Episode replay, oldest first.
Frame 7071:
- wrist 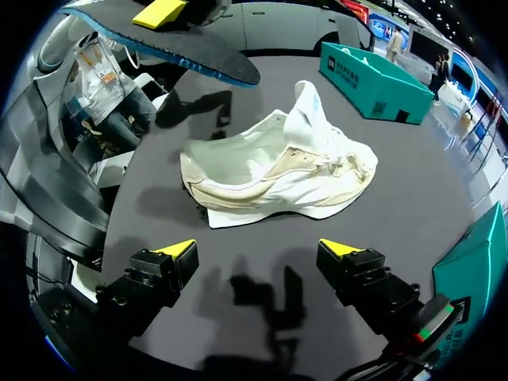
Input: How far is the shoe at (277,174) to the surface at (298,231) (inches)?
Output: About 4.0 in
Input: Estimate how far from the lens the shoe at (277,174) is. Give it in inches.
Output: About 6.5 in
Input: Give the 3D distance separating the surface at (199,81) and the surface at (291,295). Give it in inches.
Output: About 28.6 in
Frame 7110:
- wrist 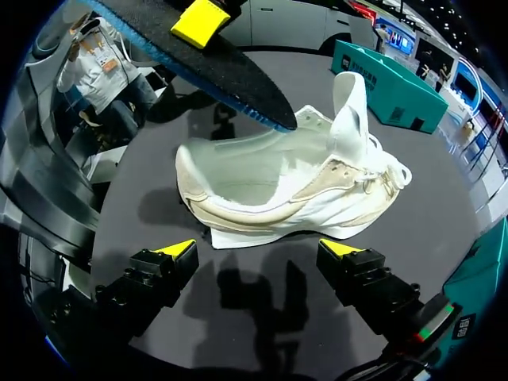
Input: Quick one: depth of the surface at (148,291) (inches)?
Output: About 1.9 in
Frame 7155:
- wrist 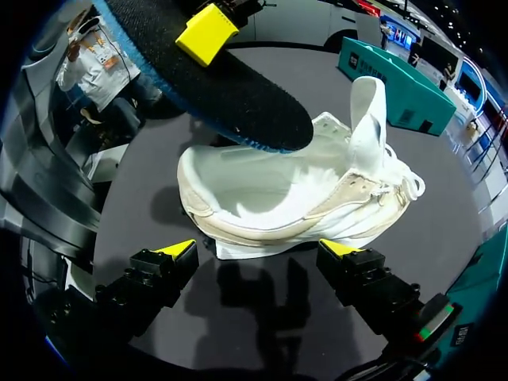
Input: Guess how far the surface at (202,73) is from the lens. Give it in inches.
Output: About 2.4 in
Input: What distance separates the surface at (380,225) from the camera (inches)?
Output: About 5.7 in
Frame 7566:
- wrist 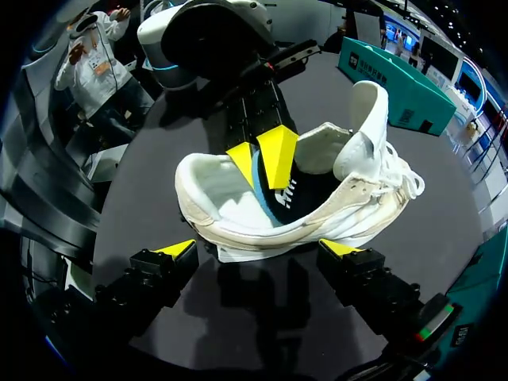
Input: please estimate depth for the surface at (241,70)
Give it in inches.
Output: About 4.5 in
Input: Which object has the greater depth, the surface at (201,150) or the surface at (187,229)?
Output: The surface at (201,150)
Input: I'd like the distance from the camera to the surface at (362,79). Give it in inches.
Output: About 14.1 in
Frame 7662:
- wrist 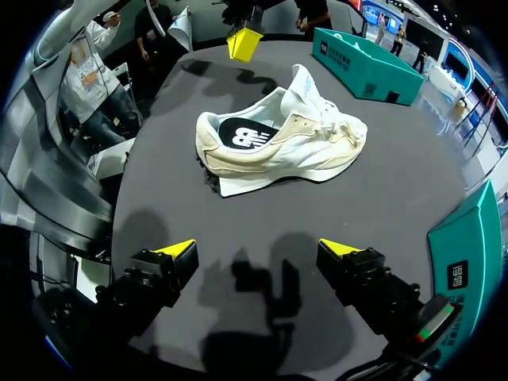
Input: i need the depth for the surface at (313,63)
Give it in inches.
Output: About 19.4 in
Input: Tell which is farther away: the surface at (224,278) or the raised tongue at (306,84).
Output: The surface at (224,278)
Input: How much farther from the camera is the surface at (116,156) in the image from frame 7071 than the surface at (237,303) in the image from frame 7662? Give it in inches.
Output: 19.8 in
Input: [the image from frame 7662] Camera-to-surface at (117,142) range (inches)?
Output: About 28.8 in
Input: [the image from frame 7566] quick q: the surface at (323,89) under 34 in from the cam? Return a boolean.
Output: True
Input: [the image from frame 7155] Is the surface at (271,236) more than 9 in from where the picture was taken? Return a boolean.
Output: False
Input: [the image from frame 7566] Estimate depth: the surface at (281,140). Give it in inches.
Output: About 3.9 in
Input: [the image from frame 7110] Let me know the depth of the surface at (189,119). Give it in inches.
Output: About 12.9 in
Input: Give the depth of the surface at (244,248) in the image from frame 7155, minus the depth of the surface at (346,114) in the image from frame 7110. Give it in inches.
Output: 3.0 in
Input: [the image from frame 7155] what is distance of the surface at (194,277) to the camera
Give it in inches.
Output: About 6.4 in
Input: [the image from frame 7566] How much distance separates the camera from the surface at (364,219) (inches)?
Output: About 5.3 in
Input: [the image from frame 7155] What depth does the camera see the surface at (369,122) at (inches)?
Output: About 2.9 in
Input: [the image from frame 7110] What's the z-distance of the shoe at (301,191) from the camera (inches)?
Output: About 4.5 in
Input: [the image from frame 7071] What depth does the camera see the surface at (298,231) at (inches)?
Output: About 8.7 in
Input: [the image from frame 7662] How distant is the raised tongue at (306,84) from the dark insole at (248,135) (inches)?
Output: About 4.1 in
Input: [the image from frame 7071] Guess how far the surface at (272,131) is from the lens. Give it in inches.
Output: About 7.8 in
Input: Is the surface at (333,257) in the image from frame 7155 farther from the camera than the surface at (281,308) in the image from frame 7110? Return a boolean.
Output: False
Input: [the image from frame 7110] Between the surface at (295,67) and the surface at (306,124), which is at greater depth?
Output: The surface at (295,67)
